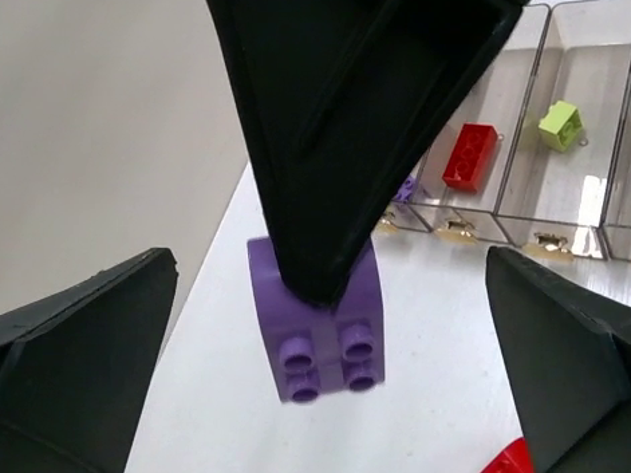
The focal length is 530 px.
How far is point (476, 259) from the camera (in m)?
0.48
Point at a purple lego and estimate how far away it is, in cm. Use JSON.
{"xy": [323, 351], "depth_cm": 13.9}
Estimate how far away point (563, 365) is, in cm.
9.8
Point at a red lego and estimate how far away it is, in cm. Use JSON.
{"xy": [472, 153], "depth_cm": 50.5}
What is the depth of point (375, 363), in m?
0.14
